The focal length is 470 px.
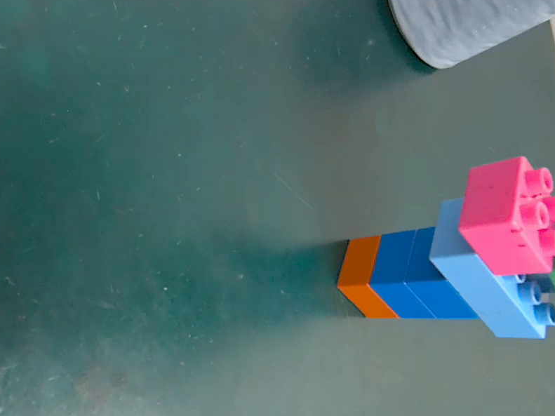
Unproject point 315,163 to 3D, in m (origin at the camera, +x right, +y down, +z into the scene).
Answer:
(0.017, -0.023, 0.285)

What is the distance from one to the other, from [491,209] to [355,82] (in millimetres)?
141

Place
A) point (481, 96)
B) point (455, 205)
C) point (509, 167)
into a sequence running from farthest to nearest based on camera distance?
point (481, 96) > point (455, 205) > point (509, 167)

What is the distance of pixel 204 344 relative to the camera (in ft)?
0.67

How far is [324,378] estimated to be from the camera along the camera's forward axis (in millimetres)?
260

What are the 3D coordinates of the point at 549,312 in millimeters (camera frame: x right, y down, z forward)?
(111, 44, 251)

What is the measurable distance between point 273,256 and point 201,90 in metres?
0.09

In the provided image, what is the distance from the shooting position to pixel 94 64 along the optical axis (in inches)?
7.35

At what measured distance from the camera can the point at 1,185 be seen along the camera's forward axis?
0.15 meters

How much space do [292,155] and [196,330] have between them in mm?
110

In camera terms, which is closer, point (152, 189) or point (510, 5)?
point (152, 189)

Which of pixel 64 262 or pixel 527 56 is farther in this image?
pixel 527 56

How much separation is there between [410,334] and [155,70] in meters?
0.22

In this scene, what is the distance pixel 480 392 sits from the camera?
0.38 m

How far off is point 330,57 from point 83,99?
0.17 m

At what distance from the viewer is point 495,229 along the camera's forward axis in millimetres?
212

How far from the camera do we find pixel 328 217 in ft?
0.94

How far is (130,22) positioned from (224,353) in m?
0.14

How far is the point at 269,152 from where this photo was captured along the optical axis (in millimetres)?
258

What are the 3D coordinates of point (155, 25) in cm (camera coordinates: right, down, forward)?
(-5.7, -7.9, 21.5)

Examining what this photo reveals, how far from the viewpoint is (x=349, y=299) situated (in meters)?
0.29

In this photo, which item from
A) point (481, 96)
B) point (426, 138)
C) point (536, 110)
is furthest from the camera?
point (536, 110)

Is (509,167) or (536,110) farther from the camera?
(536,110)
